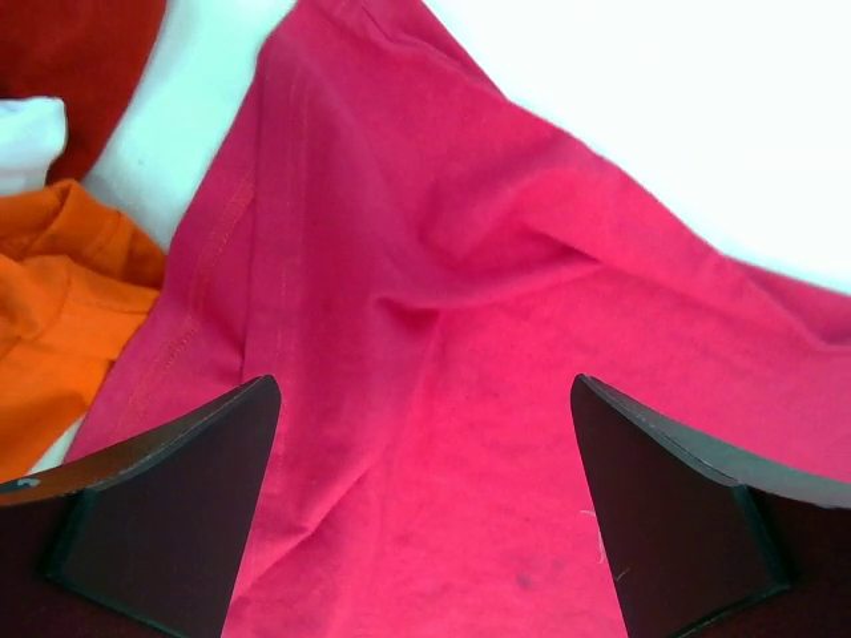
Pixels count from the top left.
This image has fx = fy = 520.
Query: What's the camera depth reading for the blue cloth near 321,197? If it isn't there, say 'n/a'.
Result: n/a
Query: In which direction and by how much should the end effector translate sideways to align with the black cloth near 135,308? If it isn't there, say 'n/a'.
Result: n/a
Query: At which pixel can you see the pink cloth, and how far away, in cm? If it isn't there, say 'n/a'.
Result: 439,306, 22.6 centimetres
